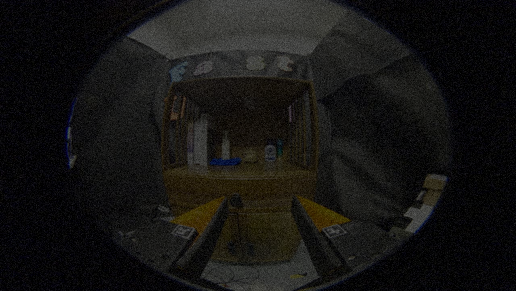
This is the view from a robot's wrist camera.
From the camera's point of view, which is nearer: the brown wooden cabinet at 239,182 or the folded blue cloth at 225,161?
the brown wooden cabinet
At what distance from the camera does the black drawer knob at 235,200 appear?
approximately 34.3 cm
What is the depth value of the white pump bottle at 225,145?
approximately 68.4 cm
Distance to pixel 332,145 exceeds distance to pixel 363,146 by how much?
approximately 29.5 cm
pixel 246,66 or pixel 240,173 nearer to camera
pixel 240,173
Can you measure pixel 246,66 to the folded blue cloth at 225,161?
approximately 111.4 cm
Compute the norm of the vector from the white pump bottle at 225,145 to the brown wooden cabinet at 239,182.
approximately 35.3 cm
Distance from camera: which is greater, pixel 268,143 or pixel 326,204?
pixel 326,204
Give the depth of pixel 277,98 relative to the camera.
approximately 60.5 cm
